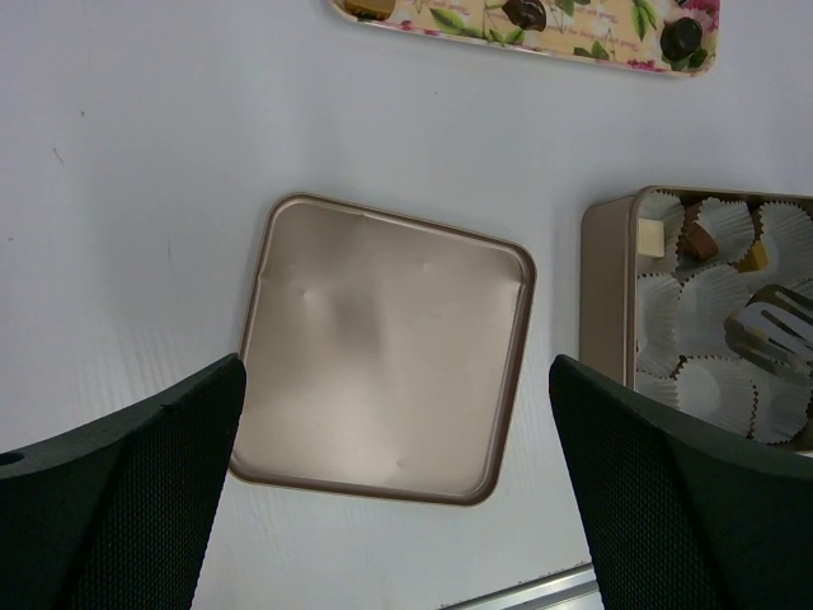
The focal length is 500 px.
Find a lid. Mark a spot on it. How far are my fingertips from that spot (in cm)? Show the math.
Where the fingertips would meet: at (396, 368), depth ≈ 14.9 cm
Lid: at (382, 357), depth ≈ 33.7 cm
Forward = object depth - fingertip depth = 33.7 - 14.9 = 18.8 cm
Right of the fingertips ≈ -1.3 cm
Down from the fingertips ≈ 1.6 cm
Distance = sqrt(forward^2 + right^2 + down^2) = sqrt(18.8^2 + (-1.3)^2 + 1.6^2) = 18.9 cm
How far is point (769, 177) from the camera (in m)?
0.41
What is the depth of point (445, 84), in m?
0.34
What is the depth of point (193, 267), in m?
0.31
